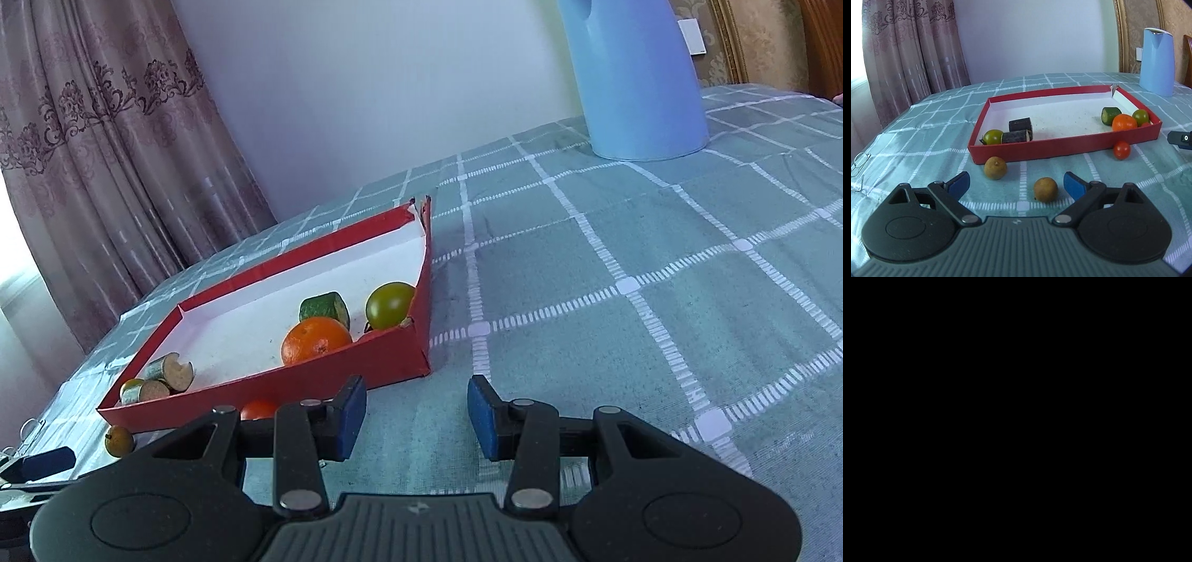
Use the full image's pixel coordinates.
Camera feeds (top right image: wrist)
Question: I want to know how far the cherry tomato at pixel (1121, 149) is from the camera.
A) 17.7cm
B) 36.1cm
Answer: A

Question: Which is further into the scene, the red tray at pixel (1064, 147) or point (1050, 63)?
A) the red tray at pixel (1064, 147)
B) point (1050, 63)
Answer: B

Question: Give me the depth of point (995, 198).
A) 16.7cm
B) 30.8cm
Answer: A

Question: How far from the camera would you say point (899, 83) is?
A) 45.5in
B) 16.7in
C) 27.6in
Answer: C

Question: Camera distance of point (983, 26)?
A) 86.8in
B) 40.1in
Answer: B

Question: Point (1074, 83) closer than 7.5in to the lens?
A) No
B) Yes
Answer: A

